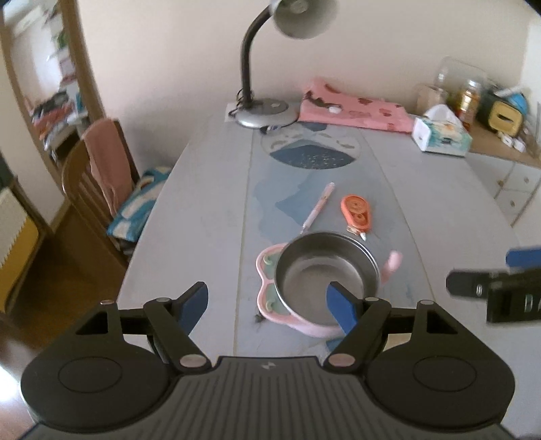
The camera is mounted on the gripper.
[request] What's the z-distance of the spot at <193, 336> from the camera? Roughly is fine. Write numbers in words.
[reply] twenty-nine centimetres
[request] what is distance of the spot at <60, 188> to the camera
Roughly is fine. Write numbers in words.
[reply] one hundred fifty centimetres
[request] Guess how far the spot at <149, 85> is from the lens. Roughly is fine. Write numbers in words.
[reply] seventy-six centimetres
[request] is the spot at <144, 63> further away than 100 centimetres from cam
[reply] no
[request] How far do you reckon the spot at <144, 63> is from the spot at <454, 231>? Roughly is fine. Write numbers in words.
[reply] one hundred three centimetres
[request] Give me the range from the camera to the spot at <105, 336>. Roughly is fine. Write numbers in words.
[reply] six centimetres
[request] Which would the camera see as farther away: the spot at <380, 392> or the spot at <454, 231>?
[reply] the spot at <454, 231>
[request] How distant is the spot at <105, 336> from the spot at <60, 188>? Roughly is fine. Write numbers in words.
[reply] two hundred seventeen centimetres
